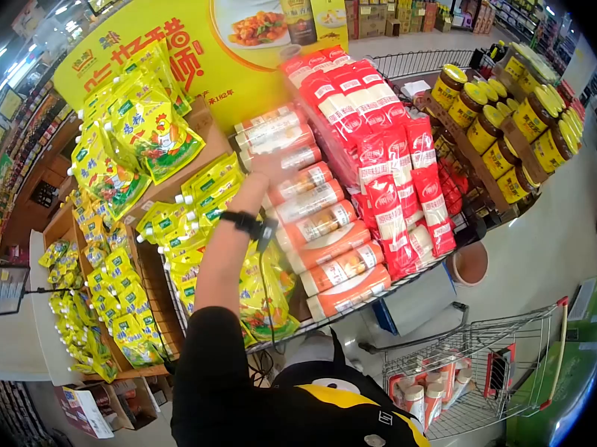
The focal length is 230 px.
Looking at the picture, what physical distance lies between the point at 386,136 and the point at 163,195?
59.9cm

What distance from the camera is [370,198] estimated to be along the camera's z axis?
563mm

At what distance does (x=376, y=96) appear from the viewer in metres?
0.544

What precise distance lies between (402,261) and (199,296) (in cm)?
52.3

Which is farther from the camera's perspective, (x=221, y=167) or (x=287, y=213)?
(x=287, y=213)

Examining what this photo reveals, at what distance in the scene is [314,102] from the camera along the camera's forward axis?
582 millimetres

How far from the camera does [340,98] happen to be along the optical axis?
0.546 m

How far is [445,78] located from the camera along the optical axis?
479 millimetres

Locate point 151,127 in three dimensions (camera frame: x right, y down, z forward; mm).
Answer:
(-355, -237, 438)

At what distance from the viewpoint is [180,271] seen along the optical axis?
1.996 feet

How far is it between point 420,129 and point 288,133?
15.94 inches

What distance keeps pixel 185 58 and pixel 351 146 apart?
0.572 meters

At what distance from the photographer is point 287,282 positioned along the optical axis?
0.621 m

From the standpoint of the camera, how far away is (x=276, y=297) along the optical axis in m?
0.589

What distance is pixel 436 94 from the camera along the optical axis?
1.812 ft

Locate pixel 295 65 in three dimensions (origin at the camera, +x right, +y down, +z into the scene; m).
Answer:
(-0.004, -0.517, 0.620)

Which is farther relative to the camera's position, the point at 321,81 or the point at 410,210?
the point at 410,210

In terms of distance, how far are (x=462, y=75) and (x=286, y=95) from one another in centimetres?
63.3

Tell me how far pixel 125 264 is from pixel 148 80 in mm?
616

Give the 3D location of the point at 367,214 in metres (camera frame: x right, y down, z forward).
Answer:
(0.186, -0.023, 0.599)
